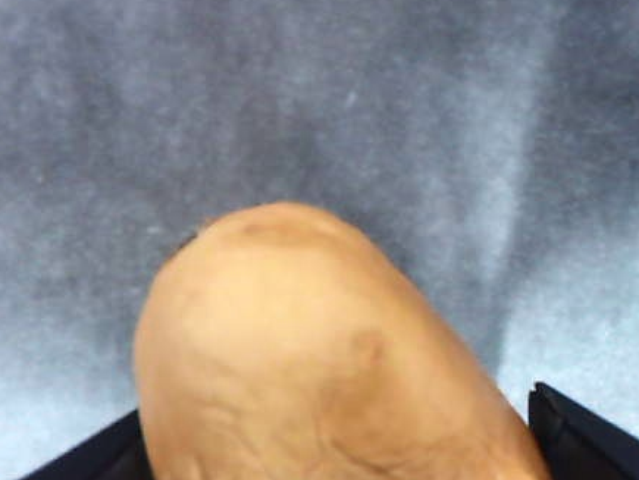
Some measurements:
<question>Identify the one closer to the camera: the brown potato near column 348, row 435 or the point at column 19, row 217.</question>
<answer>The brown potato near column 348, row 435.</answer>
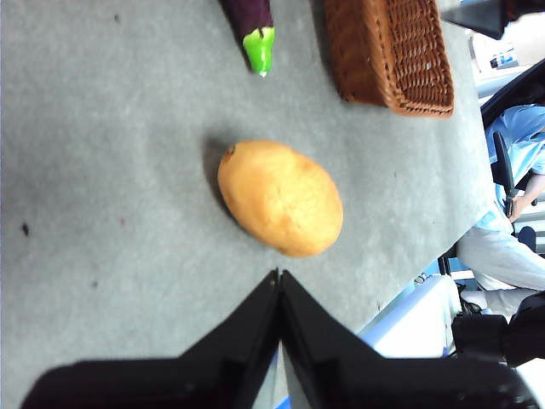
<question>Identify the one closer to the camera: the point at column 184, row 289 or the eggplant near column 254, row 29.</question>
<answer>The point at column 184, row 289.</answer>
